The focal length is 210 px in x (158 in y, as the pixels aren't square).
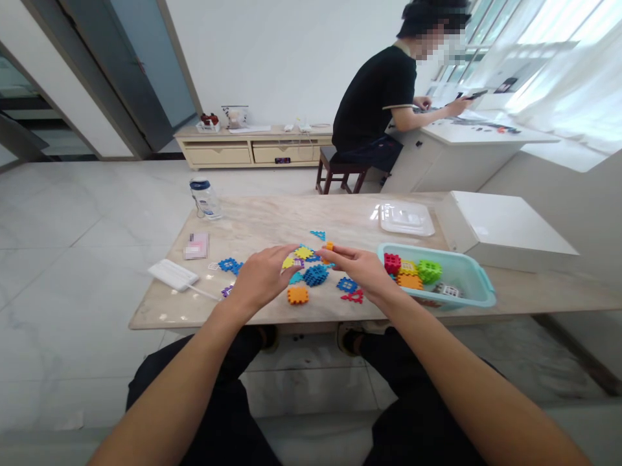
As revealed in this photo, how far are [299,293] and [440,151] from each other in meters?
1.02

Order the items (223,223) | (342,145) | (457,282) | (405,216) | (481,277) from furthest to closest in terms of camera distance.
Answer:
(342,145) > (405,216) > (223,223) > (457,282) > (481,277)

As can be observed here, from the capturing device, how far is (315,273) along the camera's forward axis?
60.7 cm

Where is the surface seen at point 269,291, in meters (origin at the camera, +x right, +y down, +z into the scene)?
(-0.065, 0.118, 0.314)

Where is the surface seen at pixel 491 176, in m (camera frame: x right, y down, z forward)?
(0.867, -0.366, 1.095)

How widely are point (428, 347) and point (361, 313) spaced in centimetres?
27.9

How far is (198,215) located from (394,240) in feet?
2.48

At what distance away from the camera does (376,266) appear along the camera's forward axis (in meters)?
0.36

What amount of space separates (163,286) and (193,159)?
5.891ft

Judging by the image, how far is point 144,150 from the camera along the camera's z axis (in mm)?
1994

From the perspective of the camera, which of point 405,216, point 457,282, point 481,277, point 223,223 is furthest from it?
point 405,216

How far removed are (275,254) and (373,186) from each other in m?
1.75

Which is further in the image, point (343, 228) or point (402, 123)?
point (402, 123)

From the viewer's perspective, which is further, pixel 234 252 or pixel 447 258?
pixel 234 252

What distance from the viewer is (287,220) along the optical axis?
828mm

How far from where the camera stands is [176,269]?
57.4 centimetres

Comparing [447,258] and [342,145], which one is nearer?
[447,258]

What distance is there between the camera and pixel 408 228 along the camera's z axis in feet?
2.75

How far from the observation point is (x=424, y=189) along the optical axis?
3.644 feet

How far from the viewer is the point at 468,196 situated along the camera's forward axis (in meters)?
0.84

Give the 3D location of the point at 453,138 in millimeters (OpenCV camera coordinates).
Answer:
(600, -540, 943)

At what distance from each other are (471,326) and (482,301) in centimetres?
74.5

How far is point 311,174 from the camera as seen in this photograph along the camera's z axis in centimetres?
195.0
